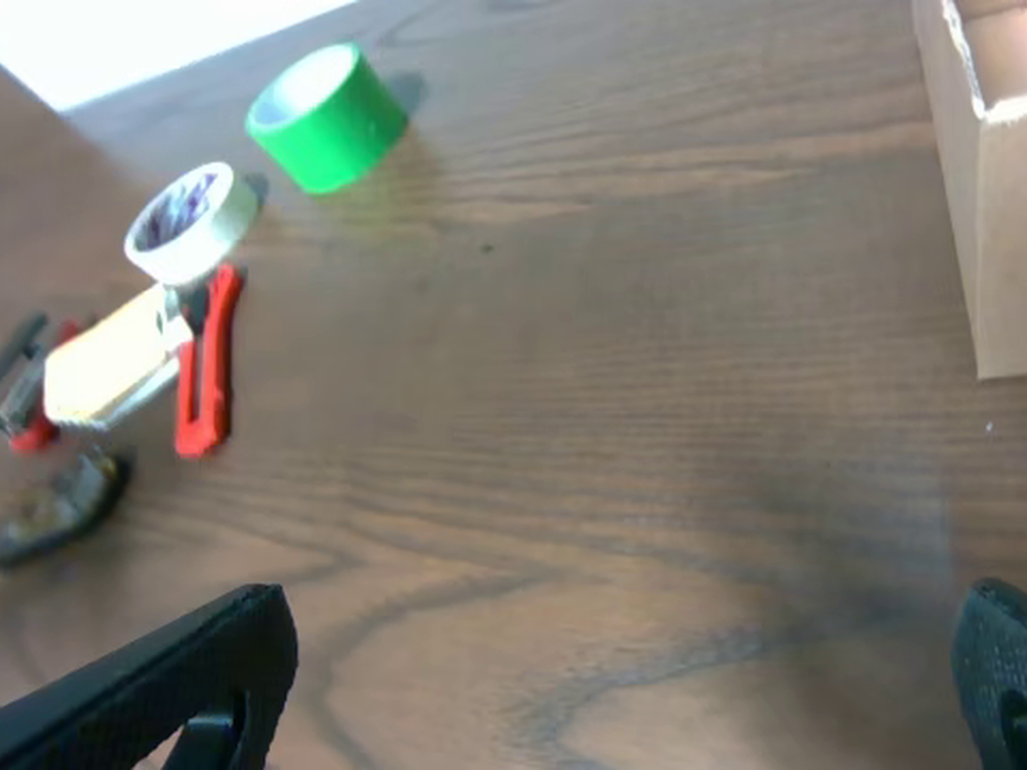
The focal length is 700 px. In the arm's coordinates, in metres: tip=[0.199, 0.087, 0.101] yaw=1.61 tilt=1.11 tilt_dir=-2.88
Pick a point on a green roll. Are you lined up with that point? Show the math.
Green roll: at (328, 118)
Going straight down, the gripper lands at: (794, 755)
Offset right in the image ≈ -0.219 m
Offset up in the image ≈ 0.343 m
Image right, in the arm's axes = (cos(yaw), sin(yaw)) = (cos(1.61), sin(1.61)) = (-0.039, 0.999)
Image up, in the arm's axes = (-sin(yaw), cos(yaw)) = (-0.999, -0.039)
Move = offset right × image right + offset up × image up = -0.219 × (-0.039, 0.999) + 0.343 × (-0.999, -0.039) = (-0.334, -0.232) m
Goal = tip + move = (0.199, 0.087) + (-0.334, -0.232) = (-0.135, -0.145) m
Length of the move = √((-0.334)² + (-0.232)²) = 0.407 m
Lined up (within 0.02 m)? 0.407 ≥ 0.02, so no
